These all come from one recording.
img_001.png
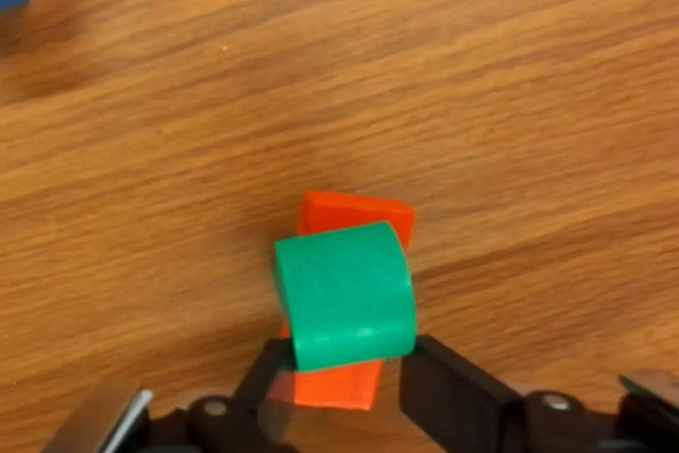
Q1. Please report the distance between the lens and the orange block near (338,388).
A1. 0.184 metres

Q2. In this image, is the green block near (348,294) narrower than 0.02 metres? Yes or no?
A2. No

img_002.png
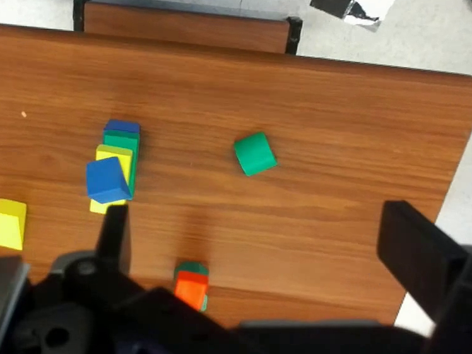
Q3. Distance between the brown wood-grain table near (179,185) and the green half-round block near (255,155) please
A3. 0.086 metres

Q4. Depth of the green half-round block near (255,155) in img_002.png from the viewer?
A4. 0.419 metres

